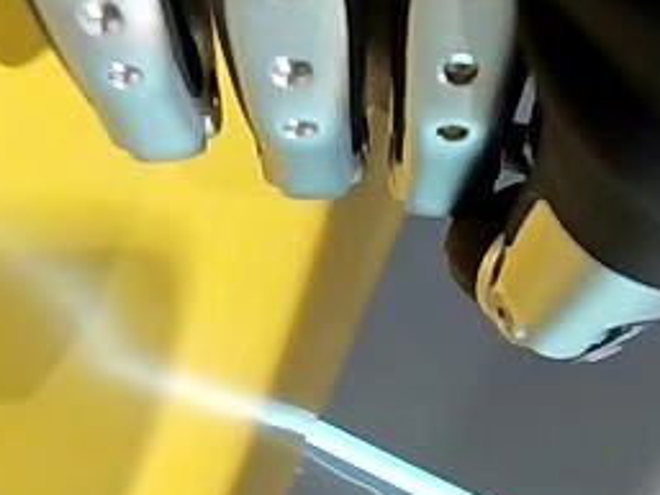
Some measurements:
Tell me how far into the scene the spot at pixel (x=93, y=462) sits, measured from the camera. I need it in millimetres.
~215 millimetres.
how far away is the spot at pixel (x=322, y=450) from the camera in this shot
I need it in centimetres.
~77.8 centimetres.
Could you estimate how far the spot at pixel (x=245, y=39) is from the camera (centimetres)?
~10.1 centimetres.
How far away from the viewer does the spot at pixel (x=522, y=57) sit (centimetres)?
~9.1 centimetres.
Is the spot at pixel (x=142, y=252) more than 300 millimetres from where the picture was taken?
No.
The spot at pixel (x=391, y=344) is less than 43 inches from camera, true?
Yes.
